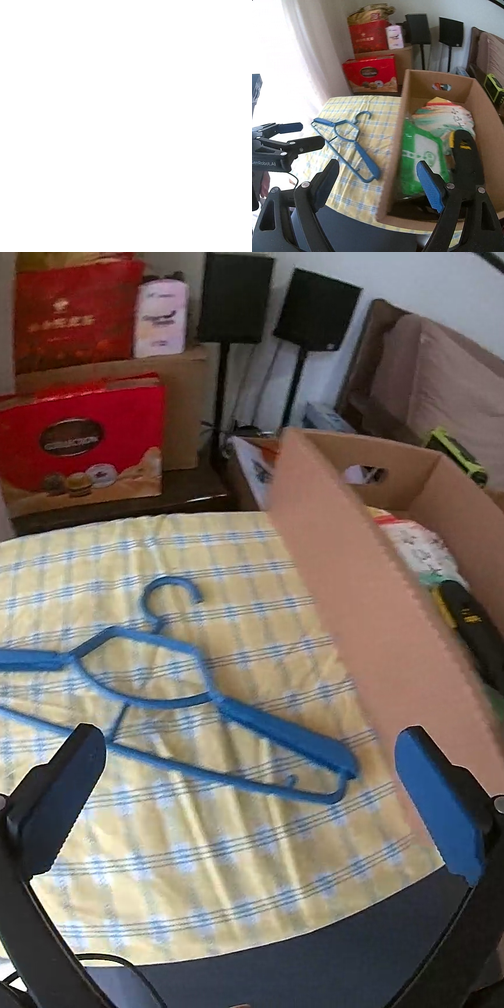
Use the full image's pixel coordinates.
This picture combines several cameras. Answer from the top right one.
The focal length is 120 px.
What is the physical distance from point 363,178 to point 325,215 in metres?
0.14

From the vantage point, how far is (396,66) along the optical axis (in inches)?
27.31

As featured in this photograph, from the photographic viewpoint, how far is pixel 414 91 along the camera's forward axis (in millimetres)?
389

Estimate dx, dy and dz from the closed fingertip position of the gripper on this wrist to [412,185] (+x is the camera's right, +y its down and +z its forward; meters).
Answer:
(0.053, 0.052, 0.034)

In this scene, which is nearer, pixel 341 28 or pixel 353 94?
pixel 341 28

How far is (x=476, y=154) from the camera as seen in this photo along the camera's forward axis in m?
0.22

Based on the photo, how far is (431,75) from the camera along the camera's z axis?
33.0 cm

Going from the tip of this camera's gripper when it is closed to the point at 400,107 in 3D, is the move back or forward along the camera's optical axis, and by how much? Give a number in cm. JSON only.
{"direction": "forward", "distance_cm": 10.1}

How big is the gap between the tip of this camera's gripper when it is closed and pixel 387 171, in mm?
35

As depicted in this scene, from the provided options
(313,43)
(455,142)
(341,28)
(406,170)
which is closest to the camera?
(406,170)

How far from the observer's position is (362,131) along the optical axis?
36.0 cm

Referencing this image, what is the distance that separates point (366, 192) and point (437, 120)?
0.877 ft

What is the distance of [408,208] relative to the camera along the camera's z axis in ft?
0.63

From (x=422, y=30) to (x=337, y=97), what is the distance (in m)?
0.67

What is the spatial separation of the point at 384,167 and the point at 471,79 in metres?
0.38

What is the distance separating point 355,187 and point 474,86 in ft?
1.48

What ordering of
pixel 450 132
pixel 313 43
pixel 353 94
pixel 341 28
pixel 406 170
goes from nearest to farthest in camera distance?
1. pixel 406 170
2. pixel 450 132
3. pixel 313 43
4. pixel 341 28
5. pixel 353 94

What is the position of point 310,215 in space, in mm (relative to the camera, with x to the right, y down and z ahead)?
(-36, 47, 42)

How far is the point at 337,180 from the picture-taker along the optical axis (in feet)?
0.87

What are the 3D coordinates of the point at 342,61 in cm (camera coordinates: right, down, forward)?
(-22.5, -41.9, 67.4)

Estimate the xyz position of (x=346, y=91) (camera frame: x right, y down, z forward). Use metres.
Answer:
(-0.190, -0.212, 0.696)

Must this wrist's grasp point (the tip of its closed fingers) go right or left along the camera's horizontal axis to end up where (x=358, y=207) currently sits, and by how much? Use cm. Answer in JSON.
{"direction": "left", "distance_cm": 4.2}

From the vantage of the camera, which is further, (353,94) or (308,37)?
(353,94)

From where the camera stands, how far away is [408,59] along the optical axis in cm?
64.0

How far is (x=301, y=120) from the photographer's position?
0.56m

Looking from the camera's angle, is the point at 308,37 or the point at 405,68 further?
the point at 405,68

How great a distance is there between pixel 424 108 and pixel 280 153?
363 mm
